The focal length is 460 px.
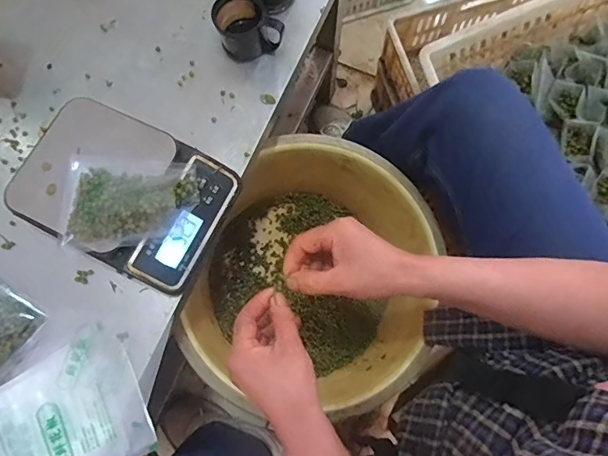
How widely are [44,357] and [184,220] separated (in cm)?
20.1

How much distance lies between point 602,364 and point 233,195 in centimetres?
39.1

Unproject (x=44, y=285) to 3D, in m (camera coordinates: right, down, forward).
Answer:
(-0.286, 0.064, 0.506)

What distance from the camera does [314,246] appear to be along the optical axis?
1.440ft

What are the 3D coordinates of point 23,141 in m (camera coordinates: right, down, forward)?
(-0.344, -0.106, 0.560)

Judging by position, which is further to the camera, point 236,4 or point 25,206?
point 236,4

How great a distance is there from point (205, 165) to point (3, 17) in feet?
1.214

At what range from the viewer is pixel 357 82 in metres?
1.094

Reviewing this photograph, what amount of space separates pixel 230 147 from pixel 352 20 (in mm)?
777

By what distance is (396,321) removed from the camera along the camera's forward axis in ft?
2.301

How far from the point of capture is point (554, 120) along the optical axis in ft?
2.542

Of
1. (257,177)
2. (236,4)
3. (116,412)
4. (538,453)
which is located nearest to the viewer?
(538,453)

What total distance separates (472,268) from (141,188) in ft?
1.069

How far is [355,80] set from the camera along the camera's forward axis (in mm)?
1096

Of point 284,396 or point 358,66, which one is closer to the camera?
point 284,396

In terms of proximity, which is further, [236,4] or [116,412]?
[236,4]

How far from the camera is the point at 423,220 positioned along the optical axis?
2.098 feet

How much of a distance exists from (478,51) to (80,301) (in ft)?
2.388

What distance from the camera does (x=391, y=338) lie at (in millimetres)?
681

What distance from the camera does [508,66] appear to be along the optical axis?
808 mm

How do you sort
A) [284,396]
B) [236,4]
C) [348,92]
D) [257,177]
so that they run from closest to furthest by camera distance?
1. [284,396]
2. [236,4]
3. [257,177]
4. [348,92]

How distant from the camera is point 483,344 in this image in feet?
1.725

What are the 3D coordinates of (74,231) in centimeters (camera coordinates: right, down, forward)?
(-23.2, 0.4, 46.3)
